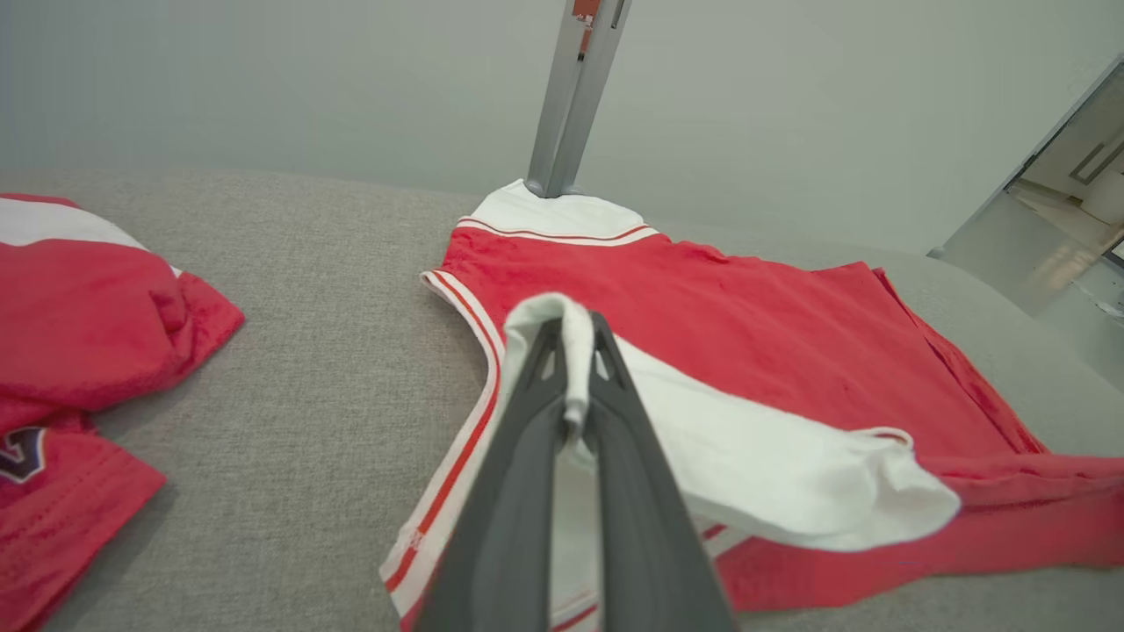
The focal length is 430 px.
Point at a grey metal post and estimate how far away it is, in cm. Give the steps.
Position in the image: (575, 97)
Edges: (546, 88), (599, 102)
Apparent size = √((599 − 546)² + (102 − 88)²) = 55 px
Real size ≈ 7.6 cm
Distance = focal length × real size / apparent size = 430 × 7.6 / 55 = 59.4 cm
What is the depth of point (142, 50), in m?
0.444
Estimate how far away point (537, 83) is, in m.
0.567
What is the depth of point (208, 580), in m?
0.128
